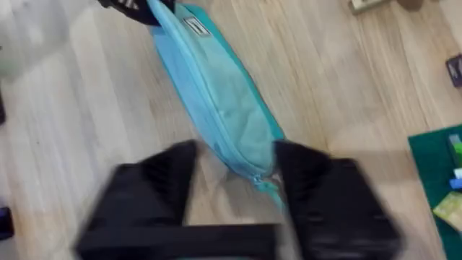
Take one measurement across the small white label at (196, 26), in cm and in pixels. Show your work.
True span ≈ 3.0 cm
Edge pixels: (188, 18), (206, 36)
Span in the image = √((206 - 188)² + (36 - 18)²) = 25 px
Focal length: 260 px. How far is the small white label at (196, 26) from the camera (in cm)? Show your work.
Distance = focal length · true span / span in the image = 260 · 3.0 / 25 = 31.2 cm
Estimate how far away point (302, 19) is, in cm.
32.0
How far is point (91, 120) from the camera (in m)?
0.38
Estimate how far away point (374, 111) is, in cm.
29.7
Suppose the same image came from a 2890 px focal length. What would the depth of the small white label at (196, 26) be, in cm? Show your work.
Distance = focal length · true span / span in the image = 2890 · 3.0 / 25 = 346.8 cm
